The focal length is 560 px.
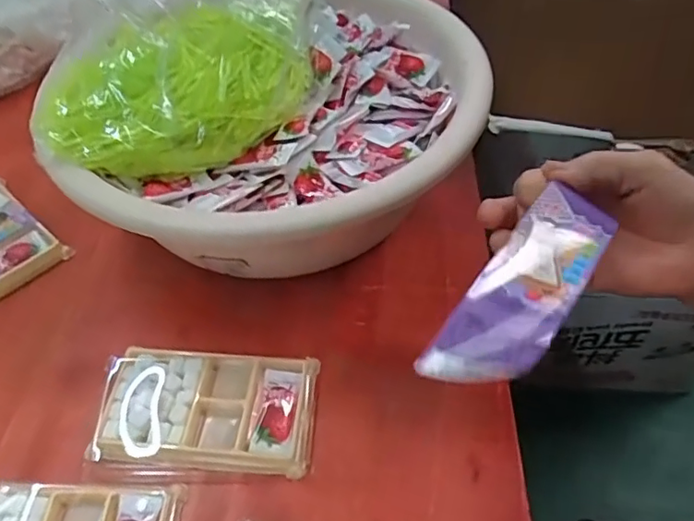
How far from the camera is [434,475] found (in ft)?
1.12

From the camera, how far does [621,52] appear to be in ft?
3.38

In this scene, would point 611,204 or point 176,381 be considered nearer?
point 611,204

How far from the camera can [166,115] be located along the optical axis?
0.37m

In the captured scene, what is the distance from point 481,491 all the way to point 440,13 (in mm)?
375

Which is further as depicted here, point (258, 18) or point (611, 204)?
point (258, 18)

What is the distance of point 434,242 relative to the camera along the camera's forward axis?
457 mm

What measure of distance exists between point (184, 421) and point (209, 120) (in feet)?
0.64

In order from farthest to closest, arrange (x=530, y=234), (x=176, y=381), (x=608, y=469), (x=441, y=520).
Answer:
1. (x=608, y=469)
2. (x=176, y=381)
3. (x=441, y=520)
4. (x=530, y=234)

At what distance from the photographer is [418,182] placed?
33.8 cm

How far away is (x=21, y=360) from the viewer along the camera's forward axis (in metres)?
0.40

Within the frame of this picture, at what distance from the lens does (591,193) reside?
287mm

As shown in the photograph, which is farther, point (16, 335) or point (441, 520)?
point (16, 335)

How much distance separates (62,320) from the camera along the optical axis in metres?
0.42

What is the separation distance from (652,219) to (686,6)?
872 millimetres

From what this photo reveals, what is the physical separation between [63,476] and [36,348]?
0.11m

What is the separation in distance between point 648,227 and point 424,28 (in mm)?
275

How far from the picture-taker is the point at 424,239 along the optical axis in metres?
0.46

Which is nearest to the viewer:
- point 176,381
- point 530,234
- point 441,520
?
point 530,234

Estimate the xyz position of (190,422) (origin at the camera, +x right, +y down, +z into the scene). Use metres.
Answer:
(-0.099, 0.103, 0.356)

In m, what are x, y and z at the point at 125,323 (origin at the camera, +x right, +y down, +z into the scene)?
(-0.163, 0.046, 0.412)

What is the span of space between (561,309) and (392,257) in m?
0.22

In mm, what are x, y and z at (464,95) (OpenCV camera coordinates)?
(83, -117, 398)
